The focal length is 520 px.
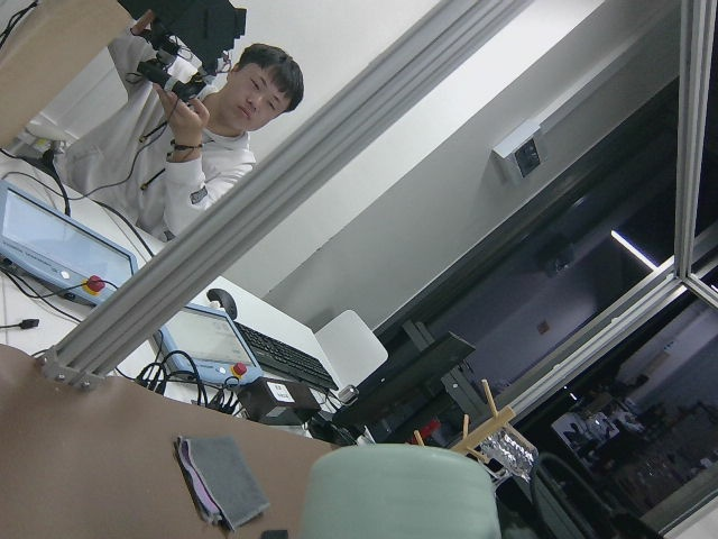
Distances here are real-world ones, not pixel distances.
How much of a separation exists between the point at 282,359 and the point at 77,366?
2.831 feet

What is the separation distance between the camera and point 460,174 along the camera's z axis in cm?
273.1

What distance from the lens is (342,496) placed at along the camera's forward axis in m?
0.134

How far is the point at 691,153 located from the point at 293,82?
99.6cm

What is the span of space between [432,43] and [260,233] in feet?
0.882

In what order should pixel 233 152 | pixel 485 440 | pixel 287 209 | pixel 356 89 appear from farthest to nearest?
pixel 233 152, pixel 485 440, pixel 287 209, pixel 356 89

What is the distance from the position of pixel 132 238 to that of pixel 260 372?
45.2 cm

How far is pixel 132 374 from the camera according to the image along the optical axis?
2.937 ft

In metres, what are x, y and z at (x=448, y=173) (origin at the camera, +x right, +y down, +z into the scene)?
(0.455, -0.508, 2.680)

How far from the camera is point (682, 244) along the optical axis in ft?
4.078

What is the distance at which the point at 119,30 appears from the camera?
36.87 inches

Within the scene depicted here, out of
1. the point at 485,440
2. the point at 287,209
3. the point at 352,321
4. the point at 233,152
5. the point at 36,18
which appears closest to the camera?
the point at 287,209

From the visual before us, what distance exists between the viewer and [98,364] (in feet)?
1.962

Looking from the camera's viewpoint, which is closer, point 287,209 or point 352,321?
point 287,209

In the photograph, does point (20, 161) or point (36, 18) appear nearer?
point (36, 18)

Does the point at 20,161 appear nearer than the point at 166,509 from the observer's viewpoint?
No

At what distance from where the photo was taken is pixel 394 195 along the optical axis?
102.05 inches

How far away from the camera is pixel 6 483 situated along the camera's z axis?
455mm

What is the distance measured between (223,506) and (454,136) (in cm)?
217.1

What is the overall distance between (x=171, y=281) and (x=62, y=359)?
5.92 inches

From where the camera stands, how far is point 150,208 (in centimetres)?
148.6

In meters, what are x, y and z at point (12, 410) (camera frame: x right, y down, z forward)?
(-0.343, 0.137, 0.514)

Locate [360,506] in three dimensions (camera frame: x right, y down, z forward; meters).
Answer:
(0.000, 0.058, 0.130)
